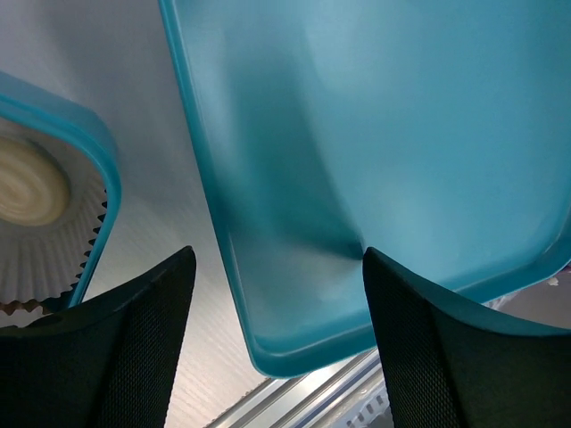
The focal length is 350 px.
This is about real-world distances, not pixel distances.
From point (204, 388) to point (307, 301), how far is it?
0.366 ft

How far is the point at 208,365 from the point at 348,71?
0.599ft

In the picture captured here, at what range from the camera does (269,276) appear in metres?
0.146

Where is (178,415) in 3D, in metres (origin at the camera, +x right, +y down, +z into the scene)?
(-0.068, 0.125, 0.218)

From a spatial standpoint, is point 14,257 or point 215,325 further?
point 215,325

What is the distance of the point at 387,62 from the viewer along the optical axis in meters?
0.129

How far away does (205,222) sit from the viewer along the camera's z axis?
7.01 inches

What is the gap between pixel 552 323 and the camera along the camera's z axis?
42.9 cm

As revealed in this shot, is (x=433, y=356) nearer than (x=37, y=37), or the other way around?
(x=433, y=356)

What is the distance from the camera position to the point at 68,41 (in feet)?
0.418

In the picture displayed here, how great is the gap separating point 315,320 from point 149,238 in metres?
0.088

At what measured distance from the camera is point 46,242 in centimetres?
13.3

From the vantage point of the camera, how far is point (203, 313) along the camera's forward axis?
19.8 cm

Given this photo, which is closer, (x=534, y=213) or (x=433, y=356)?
(x=433, y=356)

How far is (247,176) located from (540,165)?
14.7 centimetres

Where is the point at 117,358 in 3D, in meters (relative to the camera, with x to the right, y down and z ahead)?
(-0.040, 0.034, 0.083)

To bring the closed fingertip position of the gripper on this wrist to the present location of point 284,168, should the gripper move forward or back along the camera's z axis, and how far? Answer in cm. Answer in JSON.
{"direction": "back", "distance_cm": 1.8}

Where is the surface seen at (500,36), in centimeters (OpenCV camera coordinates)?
(8.6, -7.2, 13.9)

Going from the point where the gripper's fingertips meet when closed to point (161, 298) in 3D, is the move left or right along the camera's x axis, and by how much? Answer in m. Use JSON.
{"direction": "left", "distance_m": 0.037}

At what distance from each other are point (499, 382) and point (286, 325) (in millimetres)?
107

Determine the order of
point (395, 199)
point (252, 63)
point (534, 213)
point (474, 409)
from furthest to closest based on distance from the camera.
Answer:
point (534, 213), point (395, 199), point (252, 63), point (474, 409)

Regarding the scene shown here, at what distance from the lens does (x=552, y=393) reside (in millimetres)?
53

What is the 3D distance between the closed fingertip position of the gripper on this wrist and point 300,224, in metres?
0.019

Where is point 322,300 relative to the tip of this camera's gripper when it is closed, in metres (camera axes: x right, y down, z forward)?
(0.020, 0.020, 0.010)

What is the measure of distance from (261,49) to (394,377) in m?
0.118

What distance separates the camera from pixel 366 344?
6.61 inches

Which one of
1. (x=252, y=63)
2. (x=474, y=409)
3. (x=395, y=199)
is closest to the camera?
(x=474, y=409)
